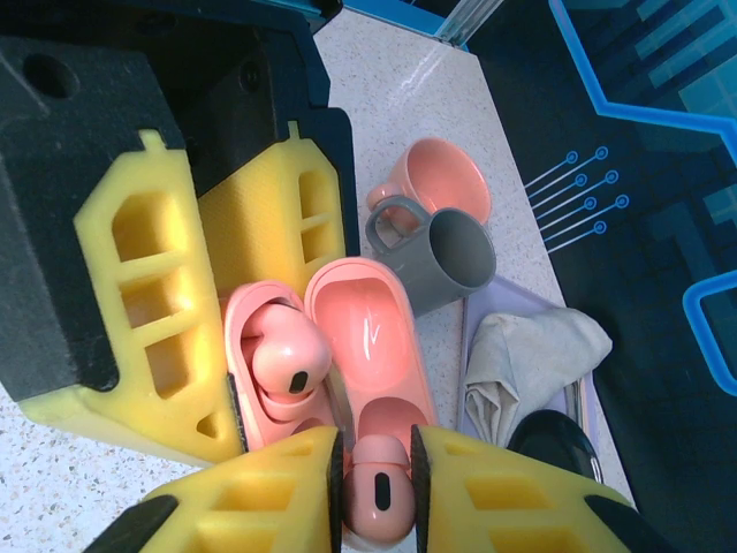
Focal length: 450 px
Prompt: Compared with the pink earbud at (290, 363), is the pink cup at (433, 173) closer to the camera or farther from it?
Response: farther

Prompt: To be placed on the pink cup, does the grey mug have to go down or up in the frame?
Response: up

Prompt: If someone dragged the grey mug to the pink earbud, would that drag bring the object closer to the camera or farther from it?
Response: closer

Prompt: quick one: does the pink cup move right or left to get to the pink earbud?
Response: left

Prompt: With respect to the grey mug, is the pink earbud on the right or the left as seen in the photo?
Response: left

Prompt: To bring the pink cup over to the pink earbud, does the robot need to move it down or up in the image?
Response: down

